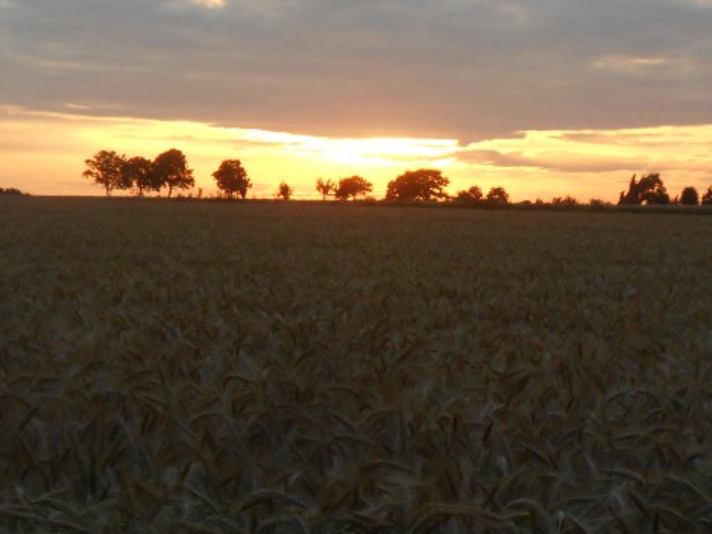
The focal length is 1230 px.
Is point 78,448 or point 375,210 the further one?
point 375,210

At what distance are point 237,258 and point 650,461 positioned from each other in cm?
1191

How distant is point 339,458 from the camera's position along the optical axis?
4.13 metres

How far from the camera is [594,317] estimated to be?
9077 millimetres

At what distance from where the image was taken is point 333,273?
13.3 m

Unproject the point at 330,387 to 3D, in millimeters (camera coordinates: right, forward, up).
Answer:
(-112, 5365, -531)

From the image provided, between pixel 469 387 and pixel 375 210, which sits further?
pixel 375 210

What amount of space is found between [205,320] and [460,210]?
57.9 meters

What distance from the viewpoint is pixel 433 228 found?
110ft

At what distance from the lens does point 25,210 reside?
153 feet

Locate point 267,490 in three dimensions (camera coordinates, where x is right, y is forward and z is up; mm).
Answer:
(-237, 3278, -603)

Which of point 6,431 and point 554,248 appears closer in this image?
point 6,431

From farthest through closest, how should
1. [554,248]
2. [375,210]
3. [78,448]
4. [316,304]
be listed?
[375,210], [554,248], [316,304], [78,448]

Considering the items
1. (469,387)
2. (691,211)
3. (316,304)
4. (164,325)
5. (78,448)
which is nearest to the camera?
(78,448)

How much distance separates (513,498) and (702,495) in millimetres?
576

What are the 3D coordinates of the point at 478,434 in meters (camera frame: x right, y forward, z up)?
(0.47, 4.60, -0.63)

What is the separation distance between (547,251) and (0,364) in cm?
1552

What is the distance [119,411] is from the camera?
4.75m

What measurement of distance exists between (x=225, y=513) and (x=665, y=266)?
46.4 ft

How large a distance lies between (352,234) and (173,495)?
76.1 ft

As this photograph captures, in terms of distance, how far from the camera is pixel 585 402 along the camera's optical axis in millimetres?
5357

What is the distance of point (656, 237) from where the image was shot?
97.3 ft

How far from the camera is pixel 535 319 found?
908 cm
